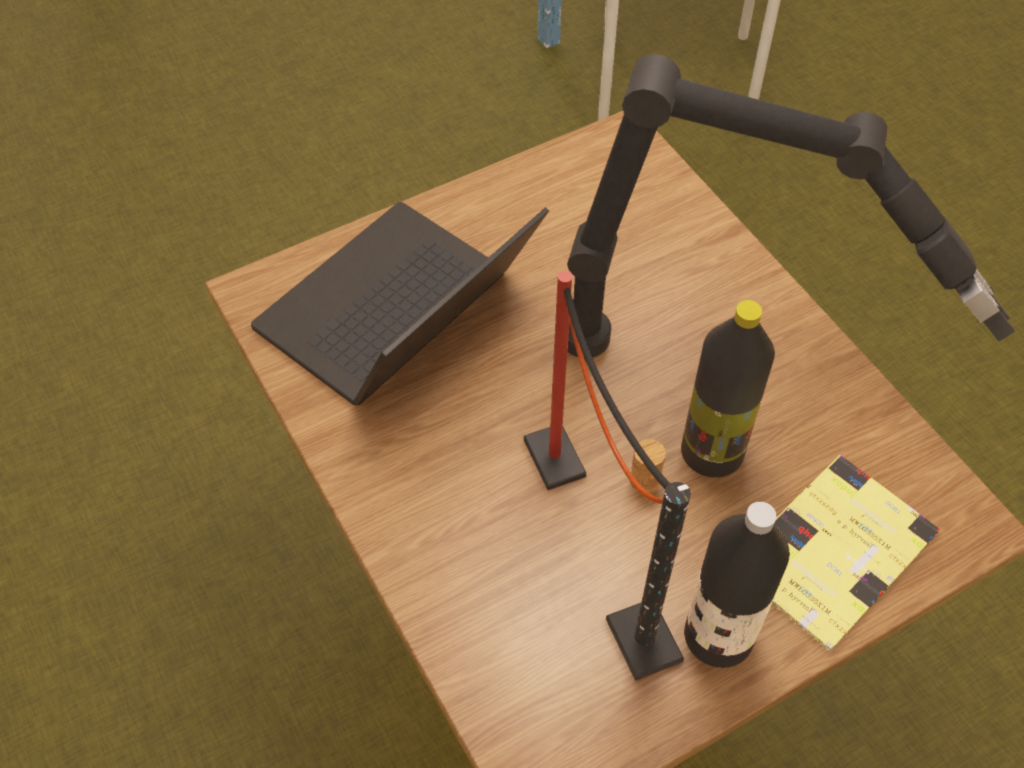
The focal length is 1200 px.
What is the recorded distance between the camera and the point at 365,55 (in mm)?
3347

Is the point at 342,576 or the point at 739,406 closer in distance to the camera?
the point at 739,406

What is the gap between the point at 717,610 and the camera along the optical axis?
53.73 inches

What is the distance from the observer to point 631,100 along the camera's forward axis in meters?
1.346

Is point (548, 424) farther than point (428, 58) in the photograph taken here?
No

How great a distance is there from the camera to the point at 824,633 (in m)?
1.498

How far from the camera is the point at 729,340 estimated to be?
4.701ft

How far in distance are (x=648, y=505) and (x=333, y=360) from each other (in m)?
0.499

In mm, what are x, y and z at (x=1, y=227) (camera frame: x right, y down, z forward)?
(-1266, -388, 2976)

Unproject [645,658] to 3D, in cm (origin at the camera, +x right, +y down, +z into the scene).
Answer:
(16.4, 33.7, 147.3)

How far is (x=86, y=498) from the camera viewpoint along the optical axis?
2.535m

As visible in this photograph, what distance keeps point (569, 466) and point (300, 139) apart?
1816mm

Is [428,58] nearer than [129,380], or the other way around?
[129,380]

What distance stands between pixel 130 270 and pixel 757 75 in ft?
5.314

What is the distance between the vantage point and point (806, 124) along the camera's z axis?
4.690ft

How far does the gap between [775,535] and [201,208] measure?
2.121 meters

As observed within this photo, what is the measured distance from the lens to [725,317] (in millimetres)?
1797
